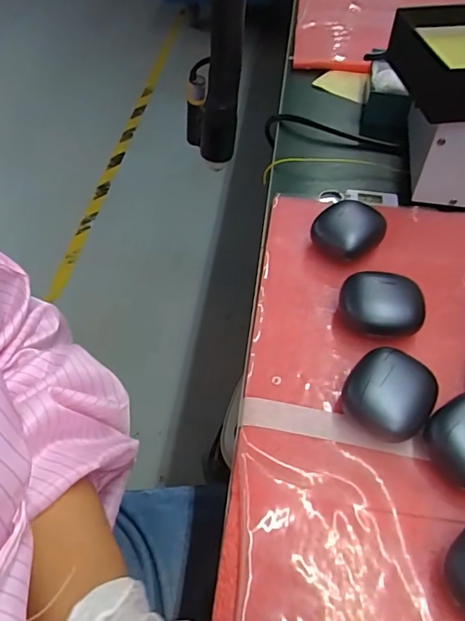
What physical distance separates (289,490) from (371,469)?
0.166ft

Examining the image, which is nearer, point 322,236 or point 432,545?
point 432,545

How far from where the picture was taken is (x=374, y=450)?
287mm

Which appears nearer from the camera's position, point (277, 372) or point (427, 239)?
point (277, 372)

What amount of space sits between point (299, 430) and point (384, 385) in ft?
0.194

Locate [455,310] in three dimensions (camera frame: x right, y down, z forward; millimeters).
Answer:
(167, 0, 357)

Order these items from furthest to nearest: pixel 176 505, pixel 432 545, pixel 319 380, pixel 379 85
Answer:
1. pixel 379 85
2. pixel 176 505
3. pixel 319 380
4. pixel 432 545

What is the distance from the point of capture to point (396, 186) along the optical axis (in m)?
0.461

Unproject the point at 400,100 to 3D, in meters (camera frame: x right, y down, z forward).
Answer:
(0.176, -0.219, 0.497)

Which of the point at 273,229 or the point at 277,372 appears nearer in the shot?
the point at 277,372

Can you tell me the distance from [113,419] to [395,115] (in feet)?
1.430

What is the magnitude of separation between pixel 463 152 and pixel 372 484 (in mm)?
274

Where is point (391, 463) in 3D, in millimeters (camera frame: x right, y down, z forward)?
(94, 91, 283)

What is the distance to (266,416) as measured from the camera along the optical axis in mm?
303

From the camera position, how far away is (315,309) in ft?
1.152

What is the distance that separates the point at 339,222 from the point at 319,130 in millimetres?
178

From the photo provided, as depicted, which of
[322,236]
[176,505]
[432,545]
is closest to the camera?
[432,545]

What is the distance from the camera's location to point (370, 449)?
288 mm

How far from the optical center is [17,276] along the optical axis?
0.858 ft

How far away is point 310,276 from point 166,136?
1539mm

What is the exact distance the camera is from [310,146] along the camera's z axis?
517 mm

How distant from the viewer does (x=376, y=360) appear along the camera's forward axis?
29.4 centimetres

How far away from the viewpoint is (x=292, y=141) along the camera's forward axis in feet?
1.727
